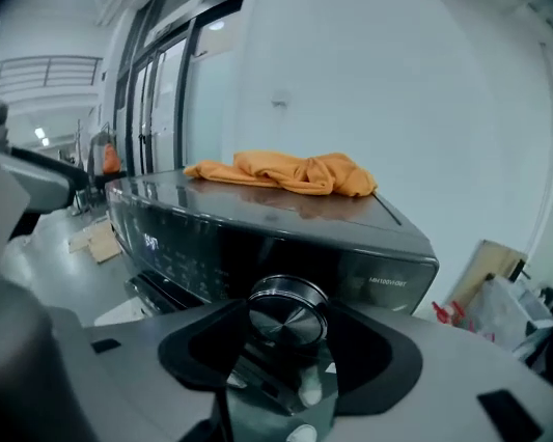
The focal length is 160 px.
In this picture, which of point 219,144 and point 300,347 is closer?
point 300,347

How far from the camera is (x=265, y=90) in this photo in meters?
0.753

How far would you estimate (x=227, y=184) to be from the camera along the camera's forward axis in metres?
0.254

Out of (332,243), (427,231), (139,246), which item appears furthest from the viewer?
(427,231)

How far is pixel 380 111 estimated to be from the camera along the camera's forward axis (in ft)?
1.872

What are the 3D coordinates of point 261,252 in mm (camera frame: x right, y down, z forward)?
(-10, 22, 110)

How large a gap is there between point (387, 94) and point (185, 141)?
6.232ft

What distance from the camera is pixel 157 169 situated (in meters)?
1.924

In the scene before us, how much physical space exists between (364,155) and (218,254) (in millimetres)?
809

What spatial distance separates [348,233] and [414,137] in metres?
0.834

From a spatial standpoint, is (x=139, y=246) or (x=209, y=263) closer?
(x=209, y=263)

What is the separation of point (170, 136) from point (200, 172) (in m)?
1.976

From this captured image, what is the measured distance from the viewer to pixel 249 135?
88.2 cm

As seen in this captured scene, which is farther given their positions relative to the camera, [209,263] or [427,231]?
[427,231]

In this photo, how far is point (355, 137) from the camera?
0.664 m

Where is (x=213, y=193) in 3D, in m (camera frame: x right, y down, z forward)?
(-0.070, -0.030, 0.167)

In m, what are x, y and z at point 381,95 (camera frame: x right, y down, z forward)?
(0.487, -0.598, 0.540)

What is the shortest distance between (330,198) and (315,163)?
5.7 cm

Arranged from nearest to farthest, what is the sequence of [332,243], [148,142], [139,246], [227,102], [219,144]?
[332,243] → [139,246] → [227,102] → [219,144] → [148,142]

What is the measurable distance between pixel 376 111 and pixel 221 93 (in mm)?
1313

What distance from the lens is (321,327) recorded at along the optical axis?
0.093 metres

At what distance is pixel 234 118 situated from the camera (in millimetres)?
881

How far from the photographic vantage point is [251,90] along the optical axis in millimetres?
781
